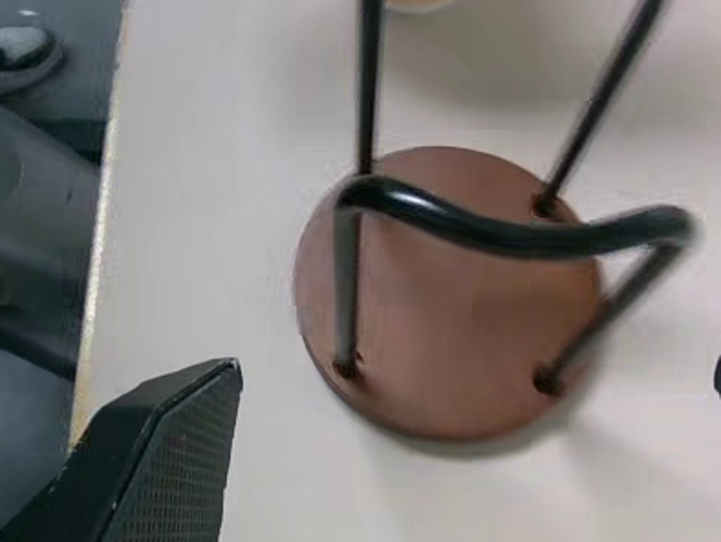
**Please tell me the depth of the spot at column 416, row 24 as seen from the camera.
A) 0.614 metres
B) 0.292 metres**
B) 0.292 metres

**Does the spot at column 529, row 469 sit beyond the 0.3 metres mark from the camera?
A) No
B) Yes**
A) No

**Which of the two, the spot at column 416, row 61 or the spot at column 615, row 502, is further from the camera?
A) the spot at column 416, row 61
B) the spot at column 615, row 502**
A) the spot at column 416, row 61

